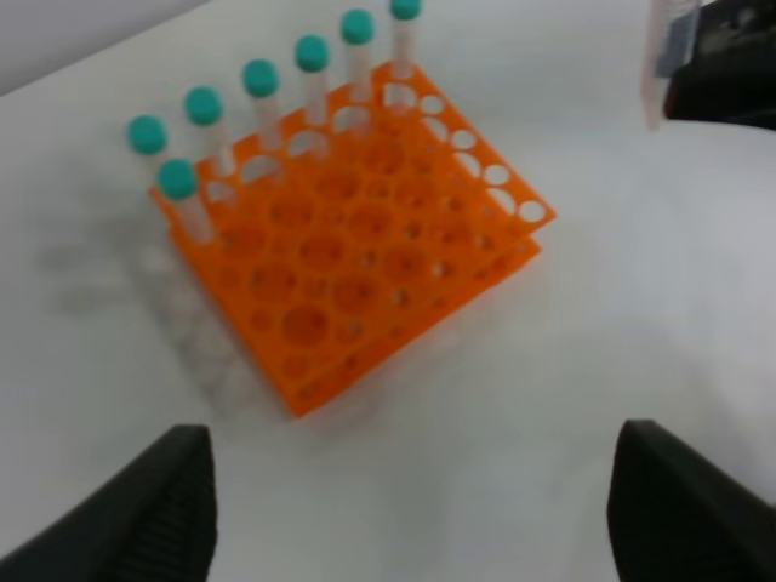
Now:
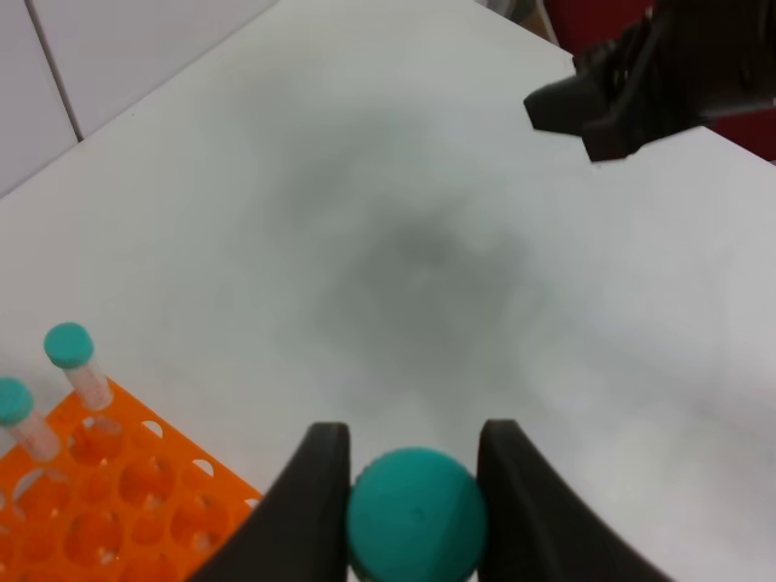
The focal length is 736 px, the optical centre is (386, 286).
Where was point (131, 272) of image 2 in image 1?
[425, 15]
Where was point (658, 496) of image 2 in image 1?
out of view
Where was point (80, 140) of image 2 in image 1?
out of view
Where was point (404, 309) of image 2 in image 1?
[645, 85]
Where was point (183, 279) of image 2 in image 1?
[464, 28]
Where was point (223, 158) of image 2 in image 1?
out of view
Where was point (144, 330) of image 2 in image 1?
[428, 58]
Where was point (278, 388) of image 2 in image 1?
[525, 120]
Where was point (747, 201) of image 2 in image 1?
out of view
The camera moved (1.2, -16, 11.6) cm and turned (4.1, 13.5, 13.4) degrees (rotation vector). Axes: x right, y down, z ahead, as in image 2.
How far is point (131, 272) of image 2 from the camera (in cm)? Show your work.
Same point in image 1: (425, 15)
Lens distortion: small
Without the rotation = (425, 15) rotated by (-4.1, -13.5, -13.4) degrees = (194, 86)
Parallax in y = 86 − 272 = -186 px
Pixels from centre = 86 − 286 = -200 px
Depth = (focal length × move down − pixels from centre × move ahead) / parallax = (736 × (-16) − (-200) × 11.6) / (-186) = (-11776 − (-2320)) / (-186) = -9456 / (-186) = 50.8 cm
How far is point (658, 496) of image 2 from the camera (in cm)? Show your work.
Same point in image 1: out of view, so can't triangulate
Estimated depth ≈ 45.9 cm
